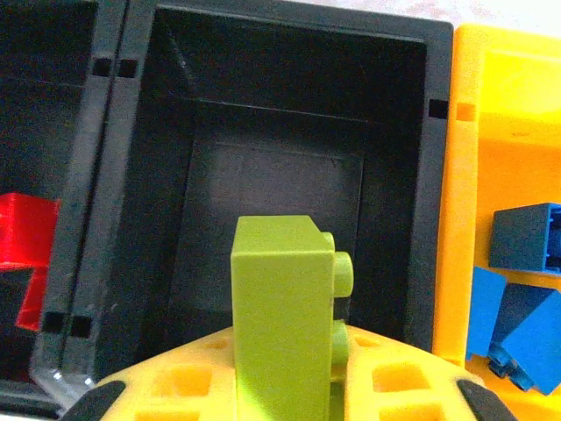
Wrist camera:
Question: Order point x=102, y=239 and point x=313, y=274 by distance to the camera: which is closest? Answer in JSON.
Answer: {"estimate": "point x=313, y=274"}

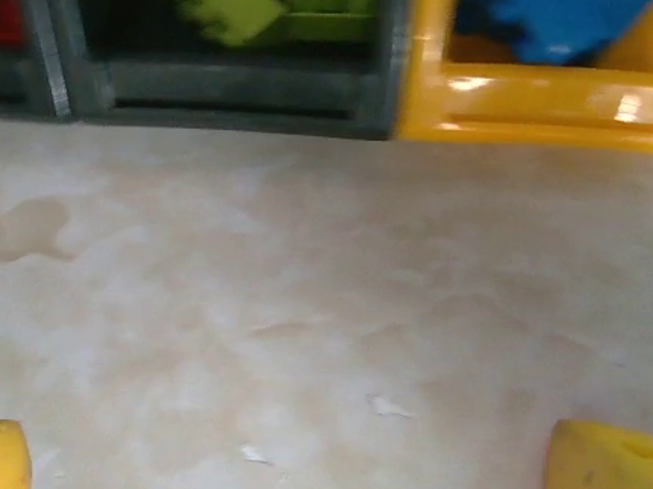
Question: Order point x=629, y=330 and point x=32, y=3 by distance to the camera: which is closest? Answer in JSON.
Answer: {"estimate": "point x=32, y=3"}

